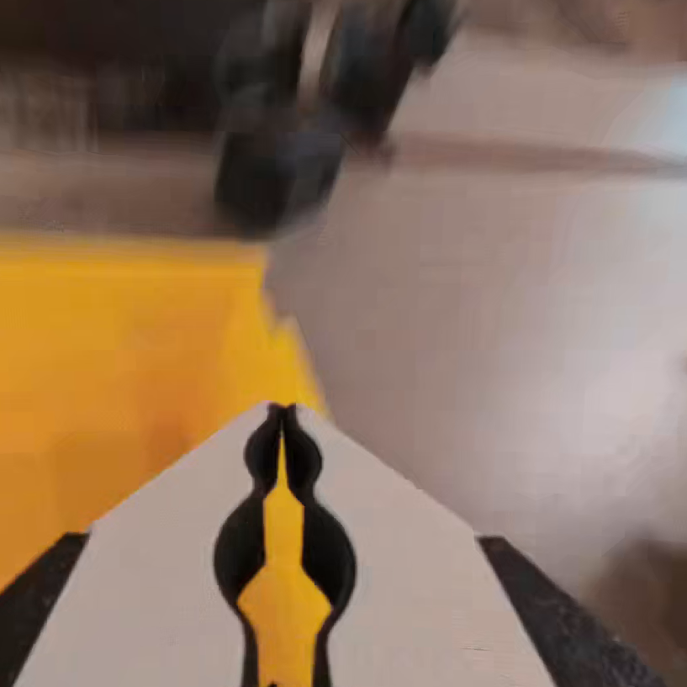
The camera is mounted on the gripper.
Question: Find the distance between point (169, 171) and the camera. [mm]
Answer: 448 mm

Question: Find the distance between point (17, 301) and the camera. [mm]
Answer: 234 mm

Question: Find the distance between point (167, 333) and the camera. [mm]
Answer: 272 mm

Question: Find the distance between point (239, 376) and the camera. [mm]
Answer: 272 mm

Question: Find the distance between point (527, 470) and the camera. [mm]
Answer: 389 mm

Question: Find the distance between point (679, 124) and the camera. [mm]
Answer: 782 mm

